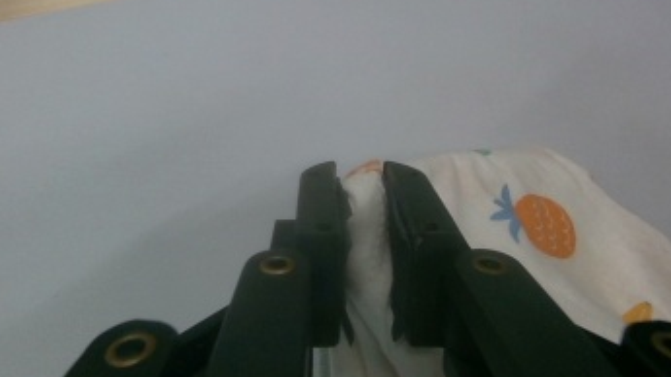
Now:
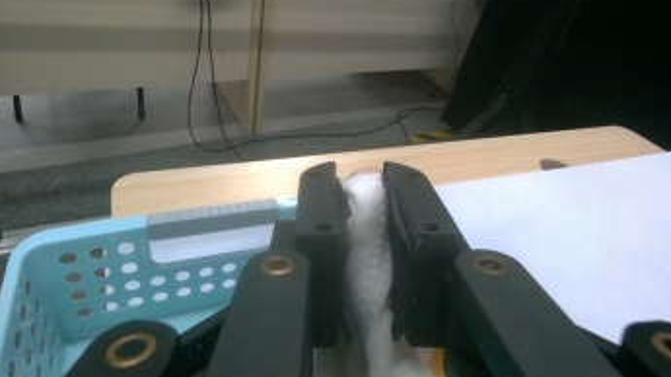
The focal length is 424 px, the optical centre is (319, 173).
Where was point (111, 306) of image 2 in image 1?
out of view
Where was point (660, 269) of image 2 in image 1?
[492, 93]
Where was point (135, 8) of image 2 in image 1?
out of view
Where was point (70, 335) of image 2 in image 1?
out of view
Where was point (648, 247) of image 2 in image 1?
[478, 60]
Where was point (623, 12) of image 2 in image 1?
out of view
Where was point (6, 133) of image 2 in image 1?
out of view
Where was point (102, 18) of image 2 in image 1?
out of view
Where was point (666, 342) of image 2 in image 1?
on the gripper
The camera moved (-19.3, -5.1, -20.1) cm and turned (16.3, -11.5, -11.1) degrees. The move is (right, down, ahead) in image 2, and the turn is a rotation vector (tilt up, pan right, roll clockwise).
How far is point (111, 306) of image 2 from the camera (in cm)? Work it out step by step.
Same point in image 1: out of view, so can't triangulate
Depth by eye ≈ 26.6 cm
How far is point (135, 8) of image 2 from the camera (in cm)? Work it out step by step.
Same point in image 1: out of view, so can't triangulate
Depth by eye ≈ 117.7 cm
